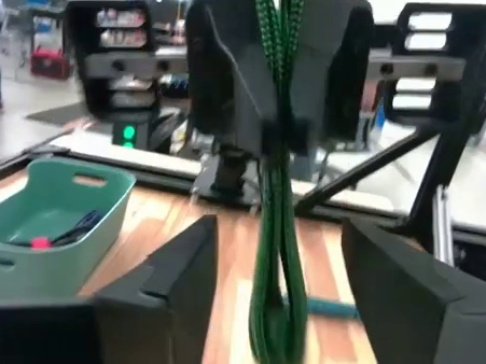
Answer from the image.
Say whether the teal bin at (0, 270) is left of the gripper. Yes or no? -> yes
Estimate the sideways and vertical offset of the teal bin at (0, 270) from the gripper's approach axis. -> 24.5cm left; 13.6cm down
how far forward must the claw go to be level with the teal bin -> around 16.8cm
